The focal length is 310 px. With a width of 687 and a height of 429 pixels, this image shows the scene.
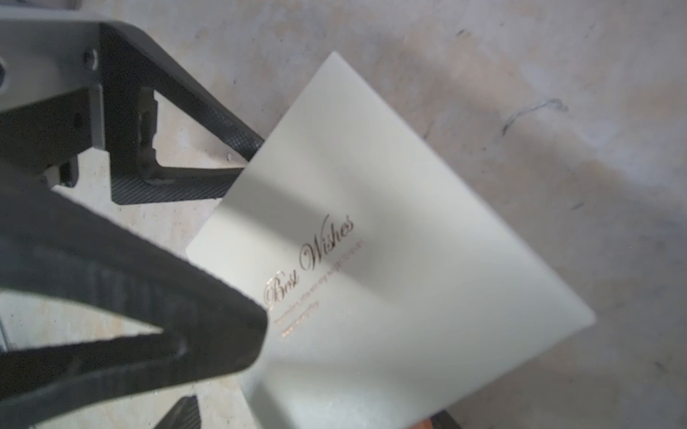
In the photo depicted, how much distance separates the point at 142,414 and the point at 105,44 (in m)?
0.20

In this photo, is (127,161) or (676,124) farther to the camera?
(127,161)

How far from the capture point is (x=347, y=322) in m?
0.08

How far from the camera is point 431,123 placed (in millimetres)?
117

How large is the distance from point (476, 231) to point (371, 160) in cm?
3.0

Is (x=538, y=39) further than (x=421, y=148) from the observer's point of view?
Yes

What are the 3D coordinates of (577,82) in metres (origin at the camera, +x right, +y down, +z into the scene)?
(0.065, -0.035, 0.099)

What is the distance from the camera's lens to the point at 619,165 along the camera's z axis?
0.305 ft

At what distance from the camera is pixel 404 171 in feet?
0.26

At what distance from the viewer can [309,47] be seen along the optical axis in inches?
5.78

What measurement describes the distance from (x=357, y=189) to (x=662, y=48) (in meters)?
0.08

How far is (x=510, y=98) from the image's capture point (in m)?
0.11

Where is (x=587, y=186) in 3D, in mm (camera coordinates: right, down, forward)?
(66, -7, 95)

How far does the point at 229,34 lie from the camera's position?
0.577ft

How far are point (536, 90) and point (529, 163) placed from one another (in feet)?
0.07

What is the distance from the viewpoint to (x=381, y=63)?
12.8 centimetres

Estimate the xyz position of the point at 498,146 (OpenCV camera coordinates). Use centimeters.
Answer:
(4.8, -2.0, 10.6)

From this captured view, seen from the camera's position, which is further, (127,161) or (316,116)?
(127,161)

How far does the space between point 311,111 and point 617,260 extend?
9.0 cm

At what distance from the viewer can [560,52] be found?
0.10 metres

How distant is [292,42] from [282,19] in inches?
0.61
